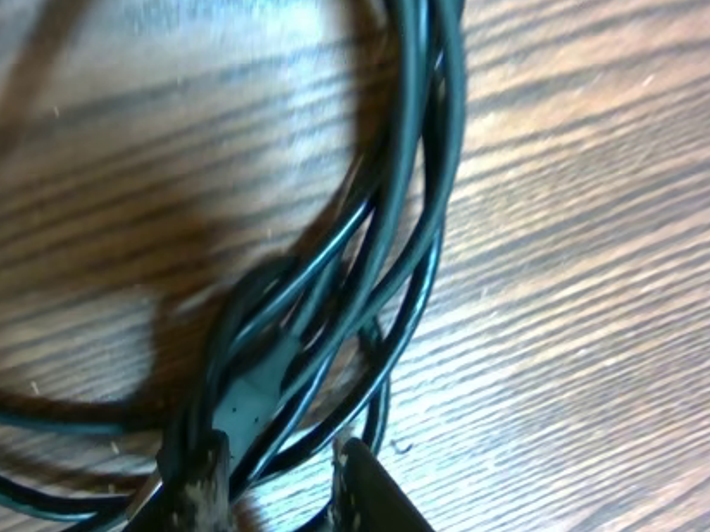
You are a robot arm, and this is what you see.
Camera-wise, the spot at pixel (583, 498) or the spot at pixel (104, 307), which is closer?
spot at pixel (104, 307)
From the camera, how far is the spot at pixel (447, 181)? Measure in metres. Digits only.
0.123
How far back from the lens is the spot at pixel (74, 317)? Measure in metres. Digits only.
0.111
Let me know the depth of the spot at pixel (87, 0). Measure in metres. Digits only.
0.097
camera to the spot at pixel (464, 61) distance pls
Measure in metres. Digits only.
0.118
how far away is the spot at pixel (593, 250) from the camera in this shot
Measure in metres. Digits only.
0.146
Please give distance of the spot at pixel (447, 181) from the spot at pixel (104, 307). Measure in metres. Digits only.
0.078
